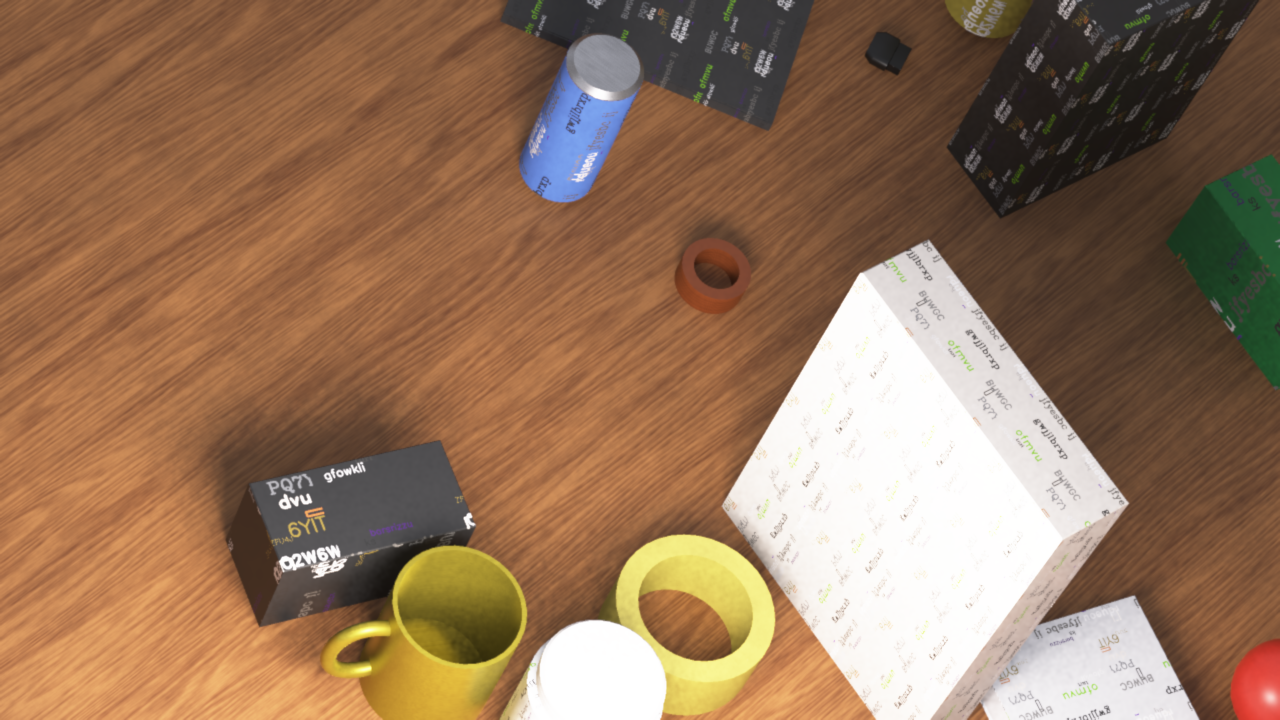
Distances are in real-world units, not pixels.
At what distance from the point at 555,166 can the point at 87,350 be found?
344 mm

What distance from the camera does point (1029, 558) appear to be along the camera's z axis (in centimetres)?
269.8

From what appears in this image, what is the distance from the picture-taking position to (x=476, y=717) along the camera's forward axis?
2.836 meters

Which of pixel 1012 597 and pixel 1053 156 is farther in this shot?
pixel 1053 156

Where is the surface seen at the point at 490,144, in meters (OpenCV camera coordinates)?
(-0.101, -0.146, 3.065)

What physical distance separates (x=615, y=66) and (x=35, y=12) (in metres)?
0.395

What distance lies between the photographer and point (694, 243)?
3045mm

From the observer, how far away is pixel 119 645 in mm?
2796

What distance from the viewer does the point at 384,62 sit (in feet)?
10.090

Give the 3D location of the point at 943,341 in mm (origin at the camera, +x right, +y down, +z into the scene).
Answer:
(182, -11, 2713)

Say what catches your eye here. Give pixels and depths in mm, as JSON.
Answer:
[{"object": "box", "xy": [344, 530], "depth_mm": 2792}, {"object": "plug", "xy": [887, 52], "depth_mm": 3185}]

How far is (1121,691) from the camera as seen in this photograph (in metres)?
2.949

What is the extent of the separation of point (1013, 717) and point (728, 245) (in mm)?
382

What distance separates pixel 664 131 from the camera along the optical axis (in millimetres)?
3110

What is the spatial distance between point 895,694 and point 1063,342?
1.130 ft

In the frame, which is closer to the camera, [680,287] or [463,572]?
[463,572]

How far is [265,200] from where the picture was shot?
117.80 inches
